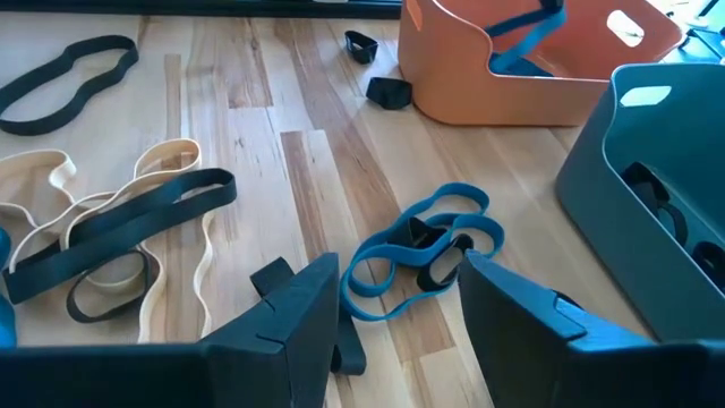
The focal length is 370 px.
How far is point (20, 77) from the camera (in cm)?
32.2
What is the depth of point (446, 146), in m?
0.384
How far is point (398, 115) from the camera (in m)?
0.402
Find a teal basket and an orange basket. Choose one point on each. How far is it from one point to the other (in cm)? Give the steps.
Teal basket: pixel (655, 125), depth ~ 36.9 cm
Orange basket: pixel (465, 95), depth ~ 36.2 cm
Difference in the image plane ~ 19.7 cm
Depth difference = 36.9 - 36.2 = 0.7 cm
Total distance = sqrt(difference in the image plane**2 + depth difference**2) = sqrt(19.7**2 + 0.7**2) = 19.7 cm
